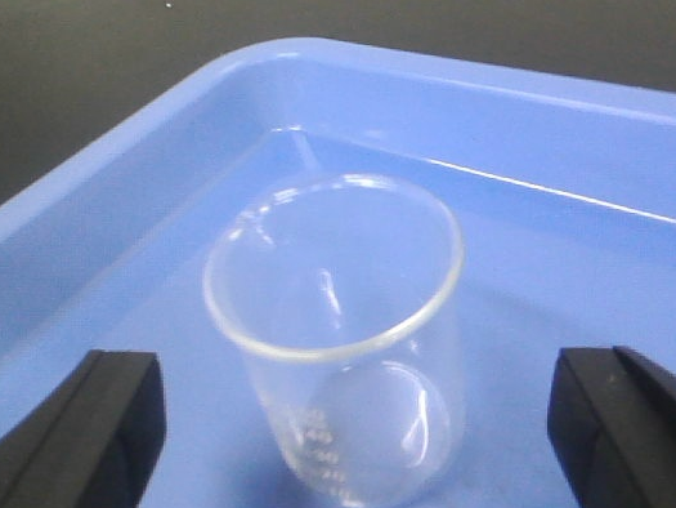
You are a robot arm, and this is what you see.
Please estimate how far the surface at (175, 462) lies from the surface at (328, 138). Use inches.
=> approx 5.1 in
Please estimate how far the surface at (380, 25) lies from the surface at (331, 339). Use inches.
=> approx 8.6 in
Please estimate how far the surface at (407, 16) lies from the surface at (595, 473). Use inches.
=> approx 11.7 in
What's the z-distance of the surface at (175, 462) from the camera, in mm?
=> Depth: 169 mm.
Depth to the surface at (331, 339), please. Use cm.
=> Estimated at 17.6 cm.
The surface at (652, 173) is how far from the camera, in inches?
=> Maybe 7.3 in.
